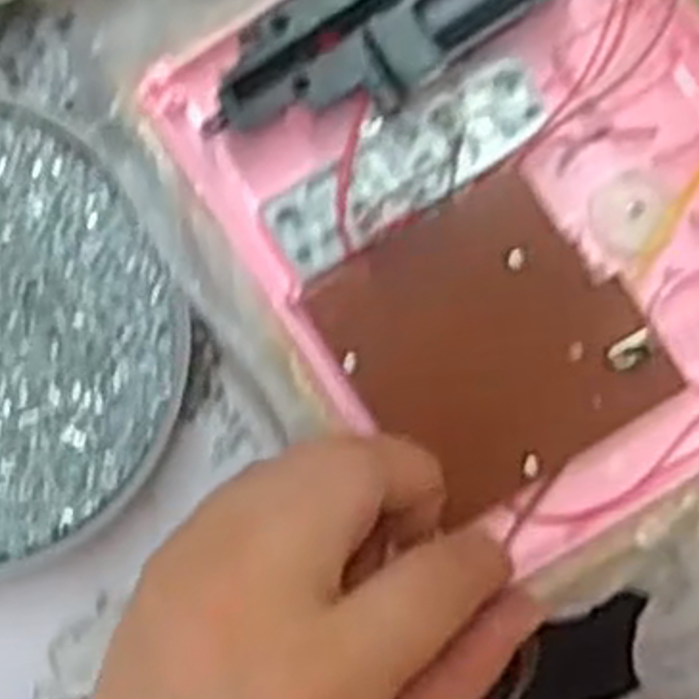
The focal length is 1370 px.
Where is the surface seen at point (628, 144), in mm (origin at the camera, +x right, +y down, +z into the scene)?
(73, -54, 365)

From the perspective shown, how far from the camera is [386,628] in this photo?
0.321 meters

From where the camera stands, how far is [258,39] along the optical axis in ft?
1.138

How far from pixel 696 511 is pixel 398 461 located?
8.7 cm

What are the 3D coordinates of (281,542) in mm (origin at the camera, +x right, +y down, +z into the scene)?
(-16, 45, 323)

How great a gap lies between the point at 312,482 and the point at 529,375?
0.072m

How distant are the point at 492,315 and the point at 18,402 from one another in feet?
0.452

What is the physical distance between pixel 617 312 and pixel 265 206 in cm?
9.5

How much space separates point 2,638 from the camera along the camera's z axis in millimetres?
407

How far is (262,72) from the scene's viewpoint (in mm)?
347

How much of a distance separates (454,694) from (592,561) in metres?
0.050

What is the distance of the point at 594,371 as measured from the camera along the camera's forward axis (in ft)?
1.195

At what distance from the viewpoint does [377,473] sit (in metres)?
0.323

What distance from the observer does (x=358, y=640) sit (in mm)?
319

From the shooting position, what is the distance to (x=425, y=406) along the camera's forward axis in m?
0.365

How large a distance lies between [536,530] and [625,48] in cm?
12.9

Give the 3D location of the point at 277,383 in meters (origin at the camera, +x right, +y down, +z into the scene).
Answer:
(-0.019, 0.009, 0.364)

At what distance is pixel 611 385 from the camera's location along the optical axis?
365 mm
